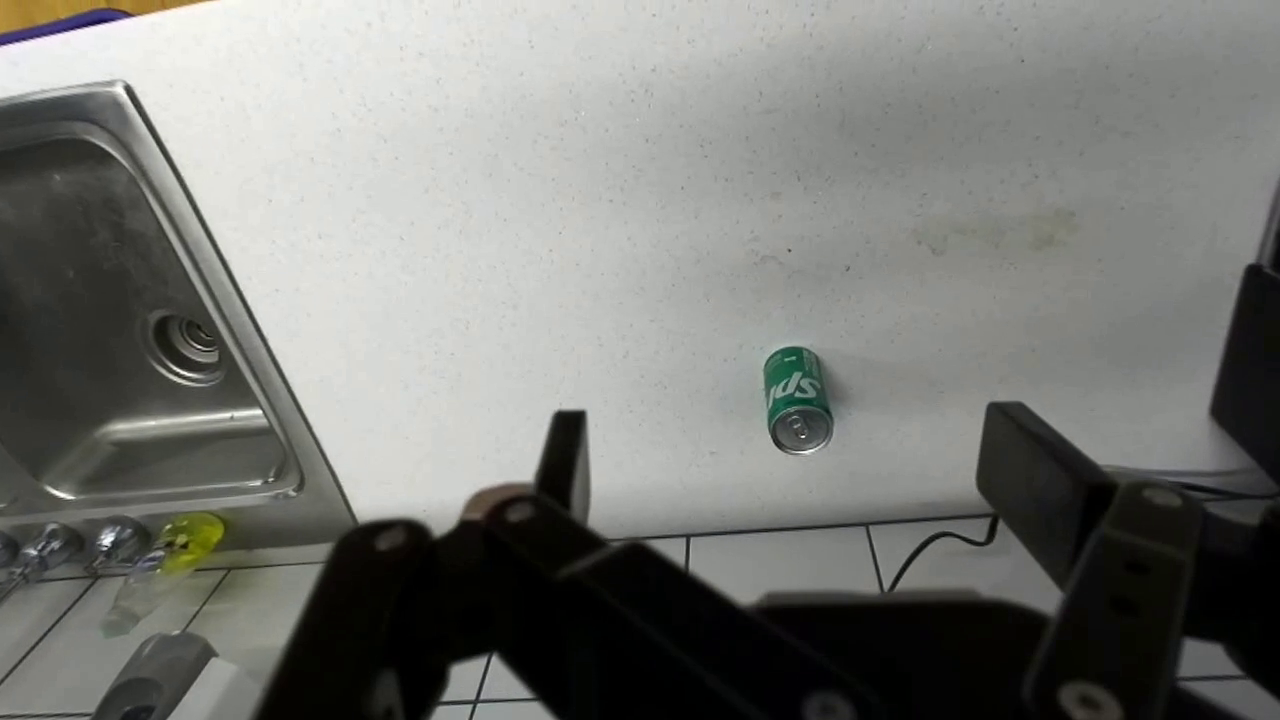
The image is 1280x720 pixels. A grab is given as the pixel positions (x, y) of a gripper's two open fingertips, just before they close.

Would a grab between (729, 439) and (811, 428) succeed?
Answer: No

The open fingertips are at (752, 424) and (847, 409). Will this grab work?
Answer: Yes

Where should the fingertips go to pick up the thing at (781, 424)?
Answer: [[755, 416], [841, 405]]

